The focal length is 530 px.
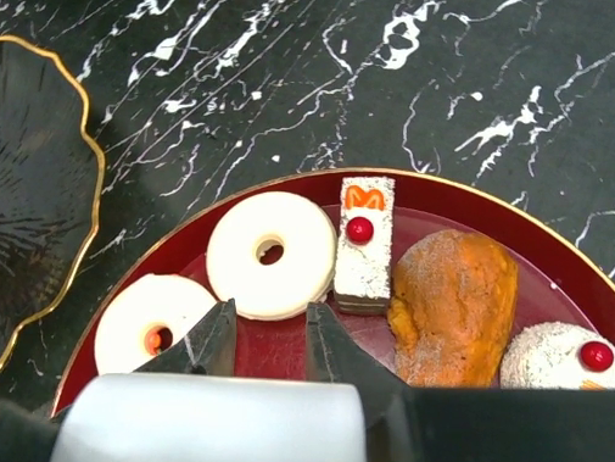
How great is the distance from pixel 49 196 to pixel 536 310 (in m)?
0.287

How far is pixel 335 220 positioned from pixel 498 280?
0.089m

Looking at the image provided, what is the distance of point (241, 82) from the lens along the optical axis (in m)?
0.349

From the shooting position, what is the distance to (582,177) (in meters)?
0.294

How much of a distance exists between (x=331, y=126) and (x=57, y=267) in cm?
18.0

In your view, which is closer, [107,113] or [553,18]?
[553,18]

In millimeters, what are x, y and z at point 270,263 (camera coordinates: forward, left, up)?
(284, 20, -18)

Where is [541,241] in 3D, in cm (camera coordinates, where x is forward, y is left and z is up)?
(26.3, -11.6, -0.6)

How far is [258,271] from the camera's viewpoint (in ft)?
0.872

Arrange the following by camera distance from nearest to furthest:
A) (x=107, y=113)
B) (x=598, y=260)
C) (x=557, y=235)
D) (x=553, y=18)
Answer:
(x=557, y=235) → (x=598, y=260) → (x=553, y=18) → (x=107, y=113)

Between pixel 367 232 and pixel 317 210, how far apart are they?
1.36 inches

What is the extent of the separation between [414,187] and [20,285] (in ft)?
0.764

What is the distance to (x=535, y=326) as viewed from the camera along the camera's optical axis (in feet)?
0.856

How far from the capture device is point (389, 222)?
0.256 m

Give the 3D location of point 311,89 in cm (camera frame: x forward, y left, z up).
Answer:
(33.9, -0.2, 8.9)

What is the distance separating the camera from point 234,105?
1.128 ft

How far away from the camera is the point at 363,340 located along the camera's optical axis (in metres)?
0.274

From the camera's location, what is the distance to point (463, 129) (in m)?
0.314

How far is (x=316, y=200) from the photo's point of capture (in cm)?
29.2

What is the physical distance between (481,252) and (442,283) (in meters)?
0.024

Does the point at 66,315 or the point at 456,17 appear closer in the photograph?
the point at 66,315

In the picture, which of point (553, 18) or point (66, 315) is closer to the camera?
point (66, 315)

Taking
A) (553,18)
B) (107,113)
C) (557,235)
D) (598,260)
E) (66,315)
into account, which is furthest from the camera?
(107,113)
